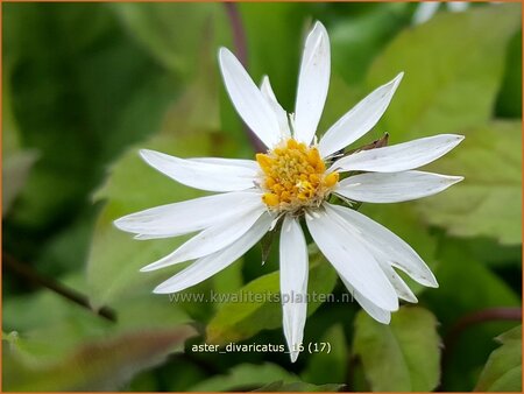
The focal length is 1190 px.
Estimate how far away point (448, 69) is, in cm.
11.3
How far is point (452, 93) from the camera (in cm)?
11.3
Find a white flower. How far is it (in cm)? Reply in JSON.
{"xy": [299, 195], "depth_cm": 8.9}
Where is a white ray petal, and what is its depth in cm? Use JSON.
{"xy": [294, 283], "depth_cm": 8.4}
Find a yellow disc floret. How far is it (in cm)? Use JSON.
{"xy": [295, 177], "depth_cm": 9.0}
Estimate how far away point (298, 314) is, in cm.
8.3
